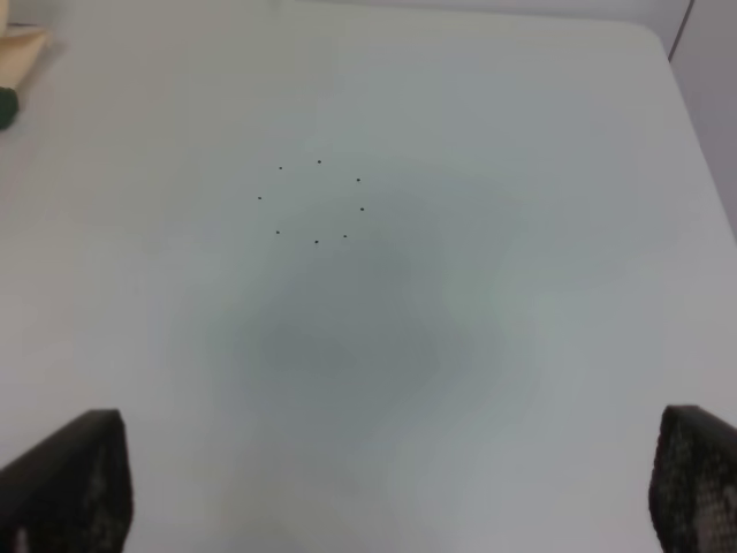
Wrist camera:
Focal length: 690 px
Please report the distance between the lens and point (252, 441). 39.8 centimeters
For this image, determine the depth of point (486, 227). 50.6 centimeters
How much distance separates the camera from point (556, 101)? 60.0 centimeters
i need the depth for point (244, 203) 52.4 centimeters
